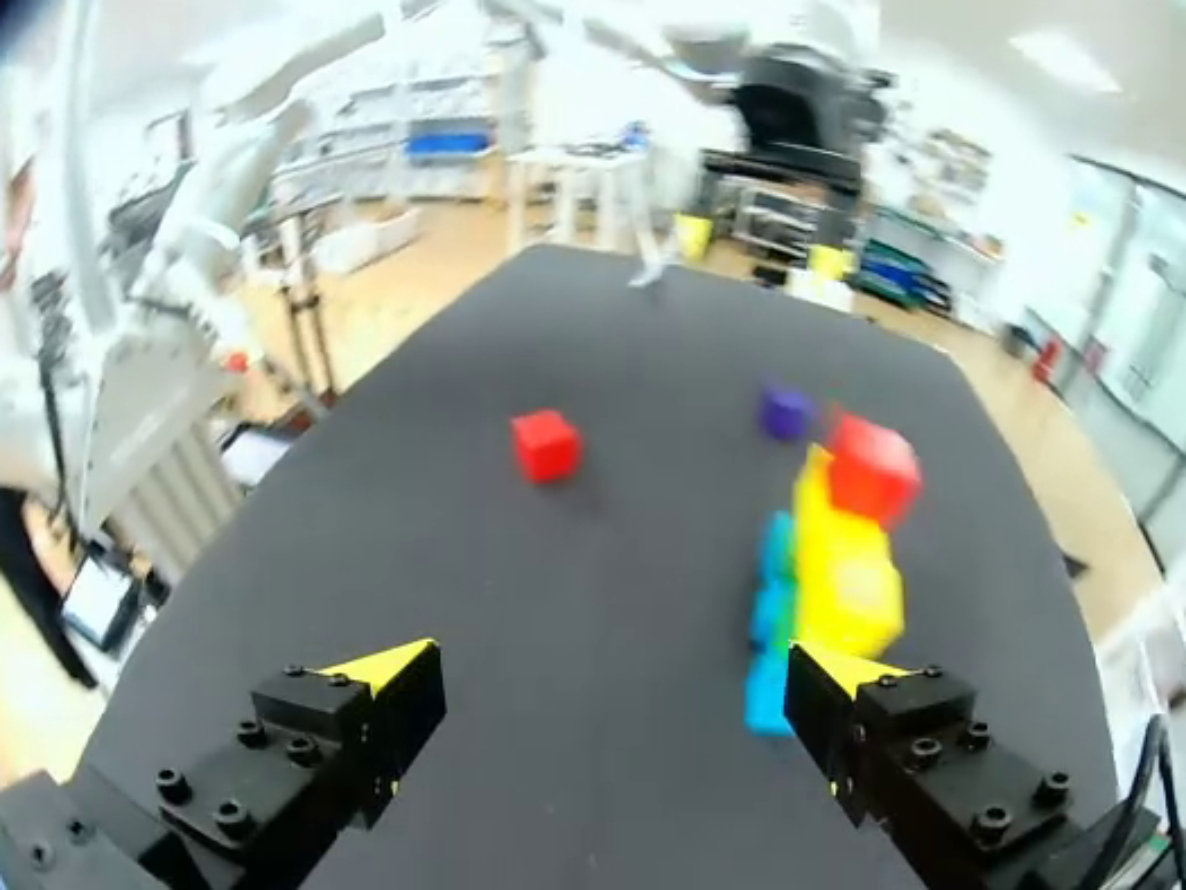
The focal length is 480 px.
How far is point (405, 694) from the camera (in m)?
0.085
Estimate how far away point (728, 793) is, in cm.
17.8
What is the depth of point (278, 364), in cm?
56.8
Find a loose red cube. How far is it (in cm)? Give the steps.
Pixel: (543, 443)
Opposite edges: (544, 409), (552, 481)
Apparent size = √((552 − 544)² + (481 − 409)²) = 72 px
Actual size ≈ 4.6 cm
Distance from the camera = focal length × actual size / apparent size = 480 × 4.6 / 72 = 30.7 cm
